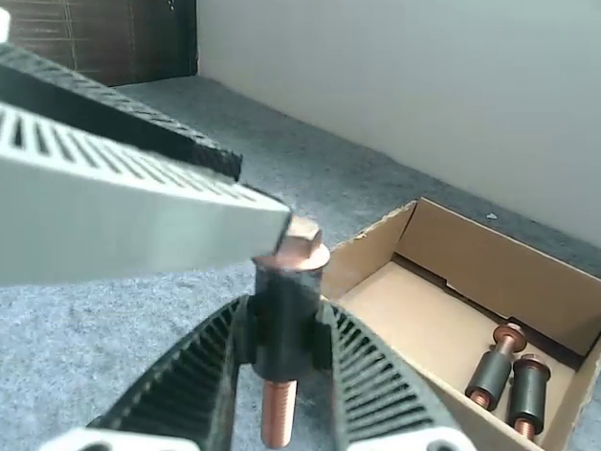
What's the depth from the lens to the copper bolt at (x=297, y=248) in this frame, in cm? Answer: 10.5
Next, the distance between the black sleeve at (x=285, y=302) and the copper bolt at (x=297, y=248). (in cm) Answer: 1.4
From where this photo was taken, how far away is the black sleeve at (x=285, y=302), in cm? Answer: 10.8
